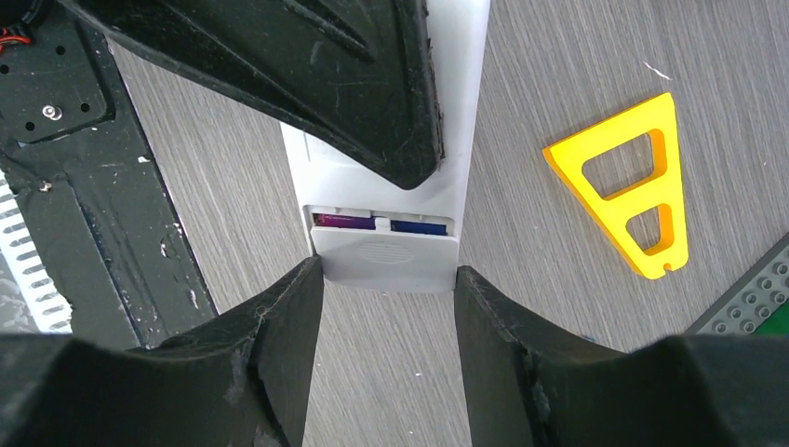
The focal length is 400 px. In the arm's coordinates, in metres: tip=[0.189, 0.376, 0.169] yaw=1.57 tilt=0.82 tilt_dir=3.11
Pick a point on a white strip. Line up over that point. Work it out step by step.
White strip: pixel (47, 304)
Going straight down, the gripper lands at: (388, 270)
Error right in the picture ~ -0.251 m
Error up in the picture ~ -0.055 m
Picture right, in the arm's axes = (cos(yaw), sin(yaw)) = (cos(1.57), sin(1.57)) = (0.001, 1.000)
Picture up, in the arm's axes = (-sin(yaw), cos(yaw)) = (-1.000, 0.001)
Move = error right * picture right + error up * picture up = -0.251 * (0.001, 1.000) + (-0.055) * (-1.000, 0.001) = (0.055, -0.251) m
Goal = tip + move = (0.189, 0.376) + (0.055, -0.251) = (0.244, 0.125) m
Distance to move = sqrt(0.055**2 + (-0.251)**2) = 0.257 m
Lined up to begin with (within 0.02 m)? 0.257 >= 0.02, so no
